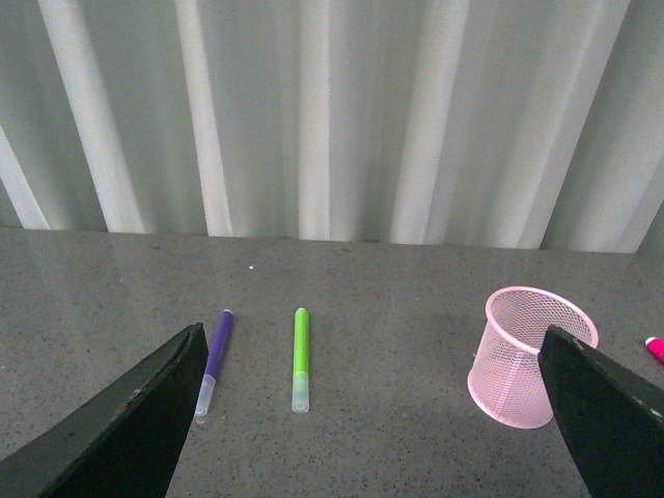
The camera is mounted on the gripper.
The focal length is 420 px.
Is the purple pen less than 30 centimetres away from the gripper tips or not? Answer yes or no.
no
